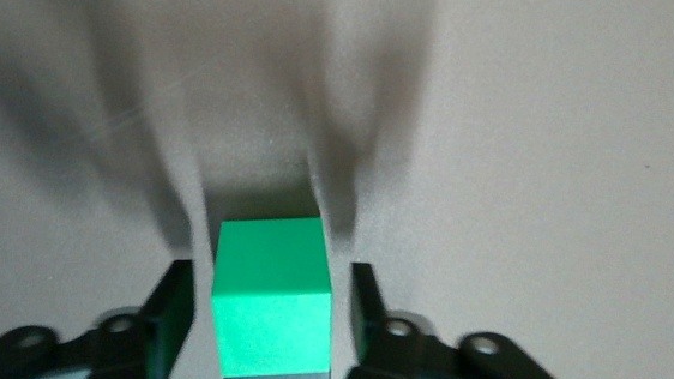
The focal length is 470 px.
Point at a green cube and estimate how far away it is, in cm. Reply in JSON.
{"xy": [271, 299], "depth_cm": 12.0}
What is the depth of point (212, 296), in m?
0.12
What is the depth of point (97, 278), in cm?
16.2
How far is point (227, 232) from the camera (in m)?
0.14
